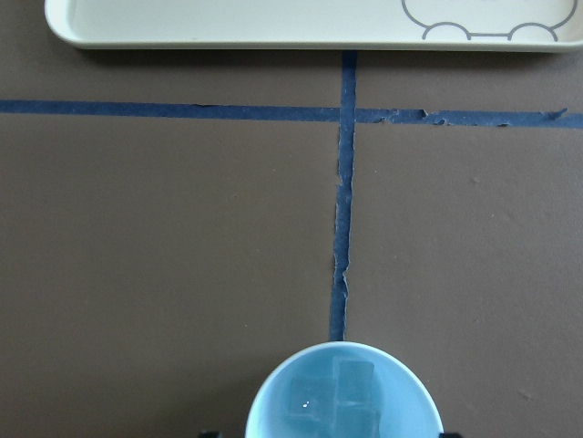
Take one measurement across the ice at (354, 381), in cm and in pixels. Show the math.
Actual span ≈ 1.8 cm
Edge pixels: (338, 381), (372, 382)
Span in pixels = √((372 - 338)² + (382 - 381)²) = 34 px
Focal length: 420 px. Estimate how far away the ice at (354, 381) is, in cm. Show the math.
Depth = focal length × actual span / span in pixels = 420 × 1.8 / 34 = 22.2 cm
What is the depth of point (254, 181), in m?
0.27
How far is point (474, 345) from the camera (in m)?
0.24
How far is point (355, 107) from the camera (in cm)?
27.4
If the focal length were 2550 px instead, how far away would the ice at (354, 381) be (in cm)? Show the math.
Depth = focal length × actual span / span in pixels = 2550 × 1.8 / 34 = 135.0 cm
